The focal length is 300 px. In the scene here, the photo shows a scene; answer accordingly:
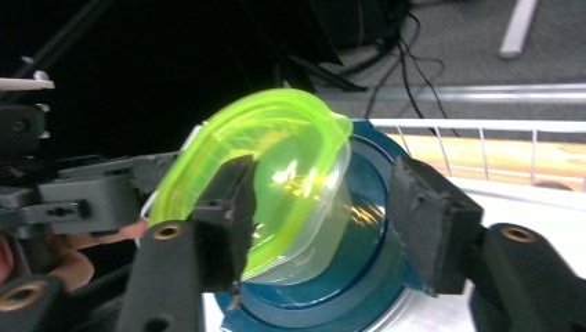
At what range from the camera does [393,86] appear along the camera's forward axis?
1.490 m

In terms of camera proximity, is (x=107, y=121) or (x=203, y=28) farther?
(x=203, y=28)

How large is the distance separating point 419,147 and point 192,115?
3.471ft

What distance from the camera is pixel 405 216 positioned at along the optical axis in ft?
0.302

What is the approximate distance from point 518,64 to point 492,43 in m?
0.179

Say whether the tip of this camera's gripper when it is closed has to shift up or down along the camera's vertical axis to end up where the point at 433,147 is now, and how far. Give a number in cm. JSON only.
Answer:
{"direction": "up", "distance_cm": 3.5}

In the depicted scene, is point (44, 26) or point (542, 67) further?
point (542, 67)

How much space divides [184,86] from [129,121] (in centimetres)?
27.7

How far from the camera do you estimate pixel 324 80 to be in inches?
66.36

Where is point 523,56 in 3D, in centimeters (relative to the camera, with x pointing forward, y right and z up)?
(122.1, 94.5, 44.9)

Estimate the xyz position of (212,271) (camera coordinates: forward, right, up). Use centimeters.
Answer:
(7.5, -2.0, -2.7)

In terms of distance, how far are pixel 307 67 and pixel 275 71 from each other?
17.4 centimetres

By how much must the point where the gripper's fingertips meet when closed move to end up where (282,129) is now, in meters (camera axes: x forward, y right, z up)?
(0.057, -0.014, 0.027)

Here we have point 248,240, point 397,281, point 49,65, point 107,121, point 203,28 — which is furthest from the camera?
point 203,28

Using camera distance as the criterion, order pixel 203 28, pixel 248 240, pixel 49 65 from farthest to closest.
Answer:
pixel 203 28 → pixel 49 65 → pixel 248 240

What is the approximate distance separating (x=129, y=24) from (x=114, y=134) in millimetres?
398

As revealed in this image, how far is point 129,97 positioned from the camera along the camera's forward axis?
1101 mm

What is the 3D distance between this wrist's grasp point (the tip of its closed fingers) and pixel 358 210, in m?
0.071

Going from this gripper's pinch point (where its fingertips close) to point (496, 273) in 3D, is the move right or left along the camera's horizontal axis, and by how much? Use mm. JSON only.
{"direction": "right", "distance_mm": 34}

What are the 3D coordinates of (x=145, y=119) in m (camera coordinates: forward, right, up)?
(1.154, -0.565, 0.177)

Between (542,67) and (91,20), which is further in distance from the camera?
(542,67)

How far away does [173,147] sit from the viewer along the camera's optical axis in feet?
4.060

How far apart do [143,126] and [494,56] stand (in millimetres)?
1491

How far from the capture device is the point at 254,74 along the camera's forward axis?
5.161 feet

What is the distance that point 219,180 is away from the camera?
85 mm

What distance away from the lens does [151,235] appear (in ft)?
0.216

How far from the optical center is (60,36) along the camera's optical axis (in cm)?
91.8
